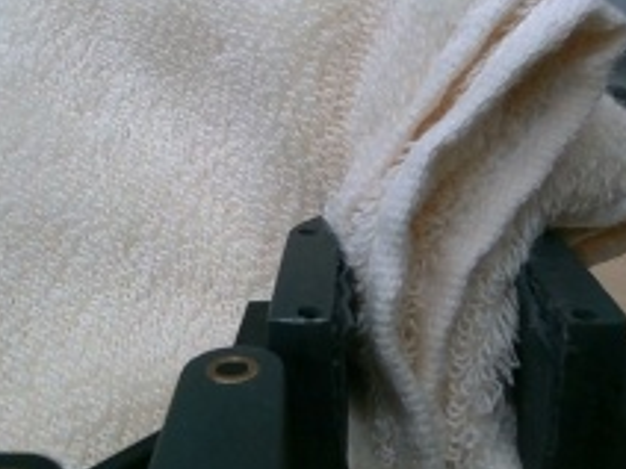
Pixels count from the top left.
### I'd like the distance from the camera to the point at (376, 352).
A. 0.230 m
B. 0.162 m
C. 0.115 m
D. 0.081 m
D.

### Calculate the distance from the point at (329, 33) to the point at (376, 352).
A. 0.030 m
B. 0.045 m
B.

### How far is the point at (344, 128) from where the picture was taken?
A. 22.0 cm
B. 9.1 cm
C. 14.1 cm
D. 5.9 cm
B.

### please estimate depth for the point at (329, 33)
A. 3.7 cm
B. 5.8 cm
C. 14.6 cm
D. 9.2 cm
D.

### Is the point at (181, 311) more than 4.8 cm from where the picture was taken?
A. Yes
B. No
A.

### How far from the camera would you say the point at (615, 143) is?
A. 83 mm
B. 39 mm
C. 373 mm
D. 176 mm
A.

